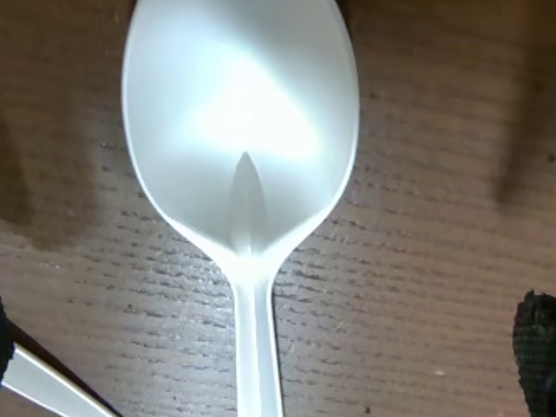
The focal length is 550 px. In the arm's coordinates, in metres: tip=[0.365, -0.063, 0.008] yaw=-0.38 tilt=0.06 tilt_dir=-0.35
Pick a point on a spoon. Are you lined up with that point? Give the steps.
Spoon: at (238, 79)
Going straight down, the gripper lands at: (247, 281)
Error right in the image ≈ -0.001 m
Error up in the image ≈ 0.044 m
Image right, in the arm's axes = (cos(yaw), sin(yaw)) = (cos(-0.38), sin(-0.38)) = (0.929, -0.371)
Image up, in the arm's axes = (-sin(yaw), cos(yaw)) = (0.371, 0.929)
Move = error right × image right + error up × image up = -0.001 × (0.929, -0.371) + 0.044 × (0.371, 0.929) = (0.015, 0.041) m
Target = tip + move = (0.365, -0.063) + (0.015, 0.041) = (0.380, -0.022) m
Distance to move = √(0.015² + 0.041²) = 0.044 m
Lined up (within 0.02 m)? 0.044 ≥ 0.02, so no
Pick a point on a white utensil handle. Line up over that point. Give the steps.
White utensil handle: at (263, 399)
Going straight down, the gripper lands at: (247, 281)
Error right in the image ≈ 0.004 m
Error up in the image ≈ -0.043 m
Image right, in the arm's axes = (cos(yaw), sin(yaw)) = (cos(-0.38), sin(-0.38)) = (0.929, -0.371)
Image up, in the arm's axes = (-sin(yaw), cos(yaw)) = (0.371, 0.929)
Move = error right × image right + error up × image up = 0.004 × (0.929, -0.371) + (-0.043) × (0.371, 0.929) = (-0.012, -0.041) m
Target = tip + move = (0.365, -0.063) + (-0.012, -0.041) = (0.353, -0.104) m
Distance to move = √((-0.012)² + (-0.041)²) = 0.043 m
Already lined up (within 0.02 m)? 0.043 ≥ 0.02, so no
